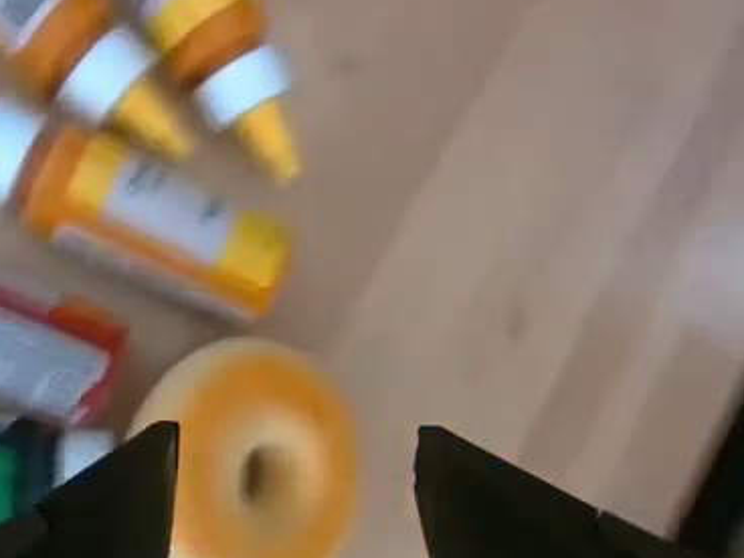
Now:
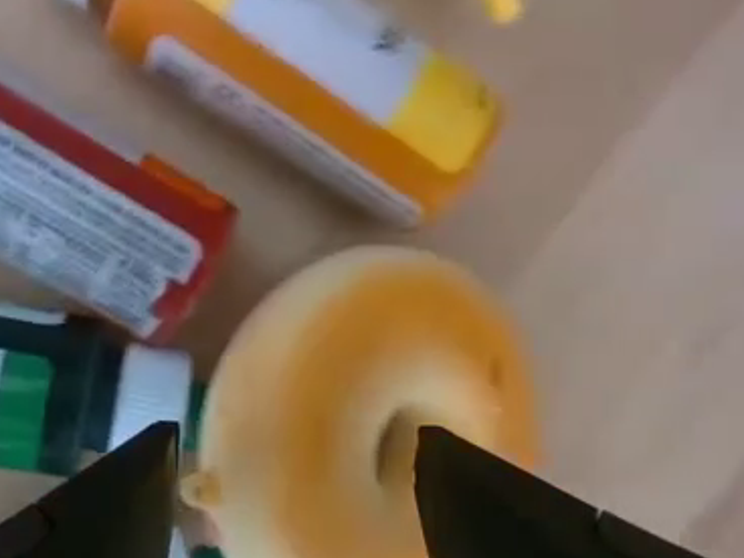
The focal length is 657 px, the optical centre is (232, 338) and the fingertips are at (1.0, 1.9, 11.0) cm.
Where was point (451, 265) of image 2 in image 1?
[277, 346]
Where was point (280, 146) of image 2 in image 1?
[151, 286]
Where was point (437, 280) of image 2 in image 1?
[267, 360]
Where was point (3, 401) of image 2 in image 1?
out of view
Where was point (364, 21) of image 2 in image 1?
[193, 201]
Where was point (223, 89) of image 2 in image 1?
[108, 255]
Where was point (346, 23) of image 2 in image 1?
[181, 205]
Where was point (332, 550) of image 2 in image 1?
[221, 547]
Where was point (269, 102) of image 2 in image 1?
[140, 260]
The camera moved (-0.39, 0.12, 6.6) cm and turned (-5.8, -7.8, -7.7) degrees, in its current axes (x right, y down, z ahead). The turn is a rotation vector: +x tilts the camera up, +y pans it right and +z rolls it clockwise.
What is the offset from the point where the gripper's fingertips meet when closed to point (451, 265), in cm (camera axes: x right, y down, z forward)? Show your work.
Match in image 1: (277, 346)
Lens distortion: small
Without the rotation = (277, 346) rotated by (5.8, 7.8, 7.7) degrees = (371, 291)
Parallax in x = 371 − 451 = -80 px
Pixels from centre = 371 − 232 = 139 px
Depth = (focal length × move right − pixels from centre × move ahead) ÷ parallax = (657 × (-0.39) − 139 × 6.6) ÷ (-80) = (-256.23 − 917.4) ÷ (-80) = -1173.63 ÷ (-80) = 14.7 cm
Right of the camera = (x − centre x) × depth ÷ focal length = (451 − 232) × 14.7 ÷ 657 = 4.9 cm
Down from the camera = (y − centre y) × depth ÷ focal length = (265 − 338) × 14.7 ÷ 657 = -1.6 cm
Offset = (right, down, depth) − fingertips = (4.9, -1.6, 14.7) − (1.0, 1.9, 11.0) = (3.9, -3.5, 3.7) cm
Is that point where the fingertips would close? no
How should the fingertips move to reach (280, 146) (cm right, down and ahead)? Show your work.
Match in image 1: (151, 286)
Lens distortion: small
Without the rotation = (151, 286) rotated by (5.8, 7.8, 7.7) degrees = (252, 214)
Parallax in y = 214 − 146 = 68 px
Pixels from centre = 214 − 338 = -124 px
Depth = (focal length × move down − pixels from centre × move ahead) ÷ parallax = (657 × 0.12 − (-124) × 6.6) ÷ 68 = (78.84 − (-818.4)) ÷ 68 = 897.24 ÷ 68 = 13.2 cm
Right of the camera = (x − centre x) × depth ÷ focal length = (280 − 232) × 13.2 ÷ 657 = 1.0 cm
Down from the camera = (y − centre y) × depth ÷ focal length = (146 − 338) × 13.2 ÷ 657 = -3.9 cm
Offset = (right, down, depth) − fingertips = (1.0, -3.9, 13.2) − (1.0, 1.9, 11.0) = (0.0, -5.8, 2.2) cm
Is that point where the fingertips would close? no
